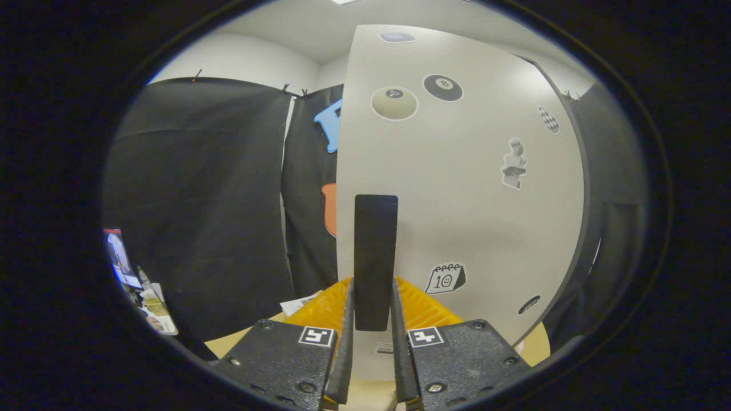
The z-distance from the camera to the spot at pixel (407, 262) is 0.17 m.
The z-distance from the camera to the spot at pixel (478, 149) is 0.15 m.
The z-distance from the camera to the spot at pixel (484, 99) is 0.14 m.
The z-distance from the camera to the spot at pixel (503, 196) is 0.15 m.
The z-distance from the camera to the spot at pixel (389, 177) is 0.16 m.
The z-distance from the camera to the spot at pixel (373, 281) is 0.13 m.
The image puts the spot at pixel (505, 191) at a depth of 0.15 m.
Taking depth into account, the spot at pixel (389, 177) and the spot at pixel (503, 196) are 0.12 m apart.
